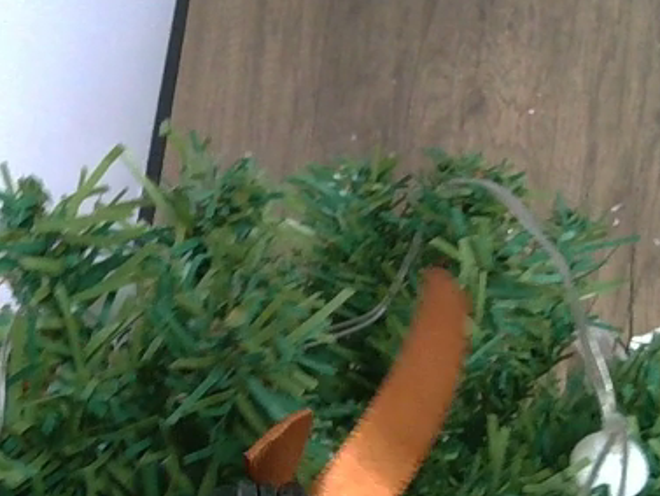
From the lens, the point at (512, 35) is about 49.6 cm away.
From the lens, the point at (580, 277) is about 24.7 cm away.
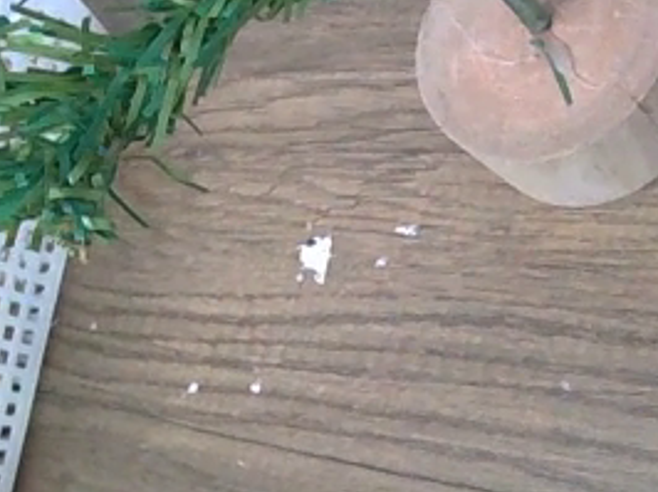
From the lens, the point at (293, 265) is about 41.3 cm away.
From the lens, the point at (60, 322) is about 48.2 cm away.
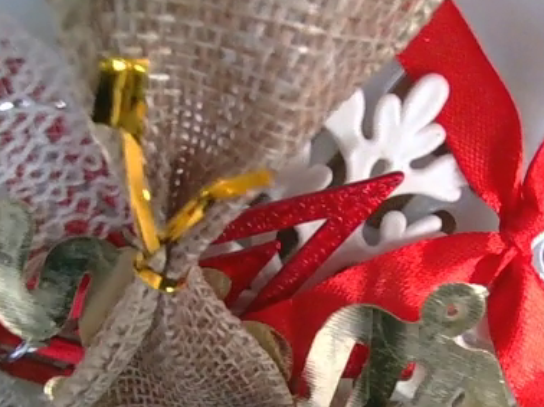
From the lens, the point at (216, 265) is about 8.4 cm away.
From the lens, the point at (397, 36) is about 6.4 cm away.
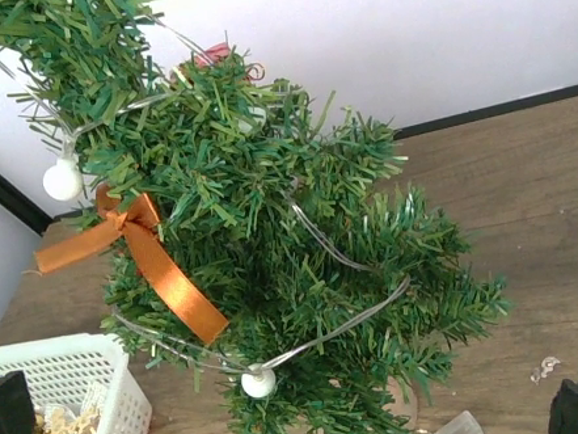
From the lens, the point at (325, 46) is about 63.9 cm away.
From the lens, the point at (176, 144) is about 21.9 cm away.
